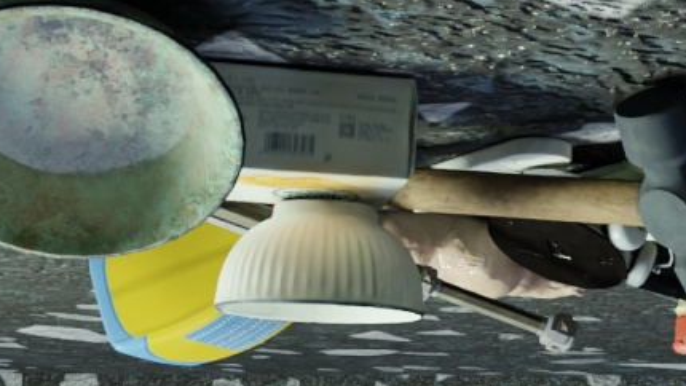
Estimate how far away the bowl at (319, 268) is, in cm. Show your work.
Opposite edges: (216, 289), (424, 290)
Actual span ≈ 11.8 cm
Span in pixels = √((424 - 216)² + (290 - 289)²) = 208 px
Focal length ≈ 1460 px
Depth = focal length · actual span / span in pixels = 1460 · 11.8 / 208 = 82.8 cm
